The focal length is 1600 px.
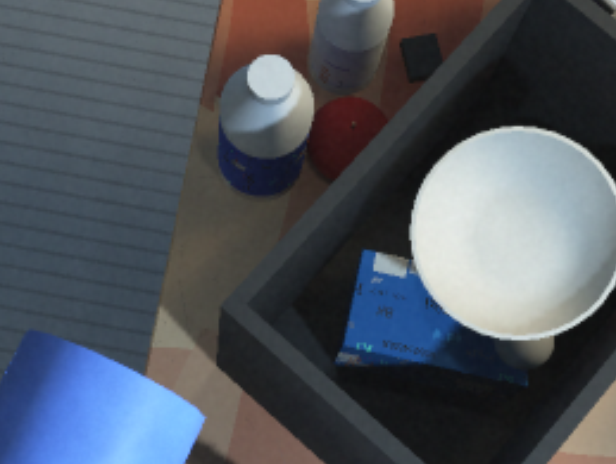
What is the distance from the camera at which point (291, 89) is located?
3.296ft

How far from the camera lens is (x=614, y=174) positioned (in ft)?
3.795

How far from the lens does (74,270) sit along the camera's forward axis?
2118mm

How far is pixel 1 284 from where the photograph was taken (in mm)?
2107

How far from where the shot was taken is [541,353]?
41.22 inches

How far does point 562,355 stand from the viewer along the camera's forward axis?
1.164m

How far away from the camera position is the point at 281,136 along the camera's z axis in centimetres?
104.4

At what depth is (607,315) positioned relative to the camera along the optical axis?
1173 millimetres

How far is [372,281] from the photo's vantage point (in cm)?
108.6
